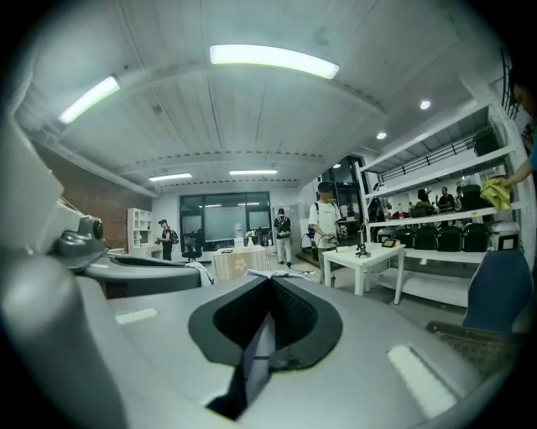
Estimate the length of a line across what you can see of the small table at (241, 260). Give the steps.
Physical span ≈ 77.8 cm
Endpoints: (214, 269), (266, 254)
Span in pixels = √((266 - 214)² + (269 - 254)²) = 54 px
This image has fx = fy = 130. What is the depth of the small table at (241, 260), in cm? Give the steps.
Distance = focal length · physical span / span in pixels = 130 · 77.8 / 54 = 187.3 cm
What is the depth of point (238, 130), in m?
2.018
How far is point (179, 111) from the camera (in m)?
1.340
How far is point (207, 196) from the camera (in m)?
4.542
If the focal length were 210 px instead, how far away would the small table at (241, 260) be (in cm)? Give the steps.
Distance = focal length · physical span / span in pixels = 210 · 77.8 / 54 = 302.6 cm
